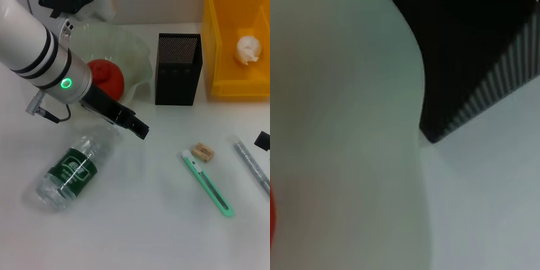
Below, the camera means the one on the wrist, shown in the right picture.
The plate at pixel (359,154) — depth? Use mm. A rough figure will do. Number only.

226

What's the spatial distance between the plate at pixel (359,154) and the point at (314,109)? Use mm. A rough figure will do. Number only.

26

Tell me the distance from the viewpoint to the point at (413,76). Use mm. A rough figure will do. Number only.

224

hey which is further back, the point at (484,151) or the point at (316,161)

point at (484,151)

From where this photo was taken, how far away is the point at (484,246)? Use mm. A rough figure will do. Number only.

268

